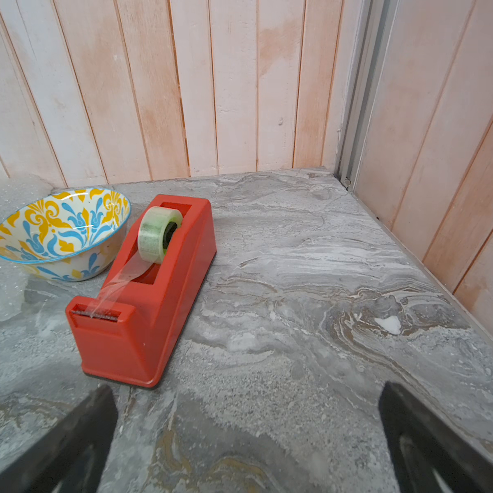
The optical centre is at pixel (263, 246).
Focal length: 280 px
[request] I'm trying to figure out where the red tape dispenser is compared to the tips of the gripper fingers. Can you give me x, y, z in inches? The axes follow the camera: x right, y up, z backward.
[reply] (-3.0, 0.3, -4.0)
